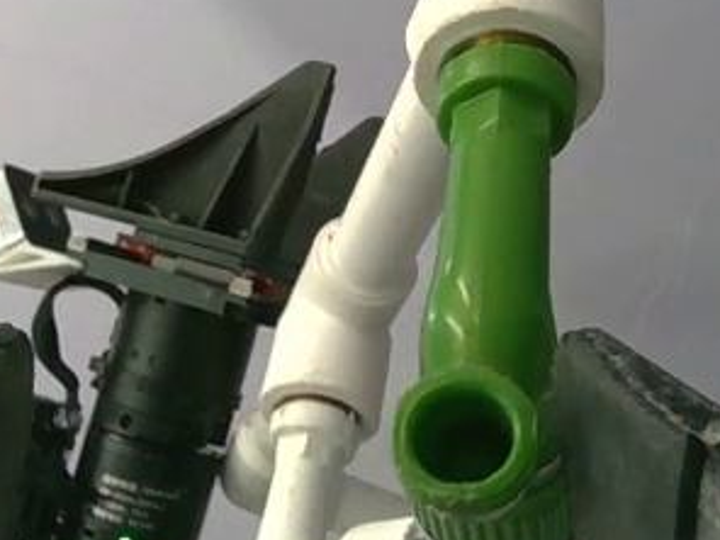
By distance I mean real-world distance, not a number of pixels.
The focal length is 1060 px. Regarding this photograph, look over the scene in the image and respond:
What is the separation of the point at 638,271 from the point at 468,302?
65.2 cm

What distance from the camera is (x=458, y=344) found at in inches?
6.47

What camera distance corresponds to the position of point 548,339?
0.167m

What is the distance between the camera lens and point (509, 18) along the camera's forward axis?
19.7cm

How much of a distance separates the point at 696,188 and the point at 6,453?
29.39 inches

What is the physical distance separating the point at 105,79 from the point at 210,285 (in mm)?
414

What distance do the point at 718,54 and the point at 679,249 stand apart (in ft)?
0.549

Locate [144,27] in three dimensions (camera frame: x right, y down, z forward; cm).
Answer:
(-15.9, -17.9, 77.3)

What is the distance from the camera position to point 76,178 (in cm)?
40.0

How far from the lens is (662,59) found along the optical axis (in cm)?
83.1

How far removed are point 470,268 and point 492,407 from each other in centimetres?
2.9

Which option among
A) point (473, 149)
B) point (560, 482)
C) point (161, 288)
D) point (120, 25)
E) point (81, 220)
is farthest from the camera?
point (120, 25)

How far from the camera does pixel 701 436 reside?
0.101m

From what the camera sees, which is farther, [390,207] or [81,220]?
[81,220]

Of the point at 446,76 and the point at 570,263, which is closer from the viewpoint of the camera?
the point at 446,76

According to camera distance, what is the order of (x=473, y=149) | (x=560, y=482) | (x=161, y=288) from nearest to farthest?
1. (x=560, y=482)
2. (x=473, y=149)
3. (x=161, y=288)

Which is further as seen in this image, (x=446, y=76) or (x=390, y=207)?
(x=390, y=207)

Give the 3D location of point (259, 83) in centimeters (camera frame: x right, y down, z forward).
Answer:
(-7.5, -13.8, 77.7)

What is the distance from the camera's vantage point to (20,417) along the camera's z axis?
144 millimetres

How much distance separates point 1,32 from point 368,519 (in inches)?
22.77

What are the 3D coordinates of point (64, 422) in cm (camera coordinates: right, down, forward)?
(-11.7, 6.0, 41.9)

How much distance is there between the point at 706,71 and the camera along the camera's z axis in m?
0.834

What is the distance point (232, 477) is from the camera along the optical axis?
42.4 cm
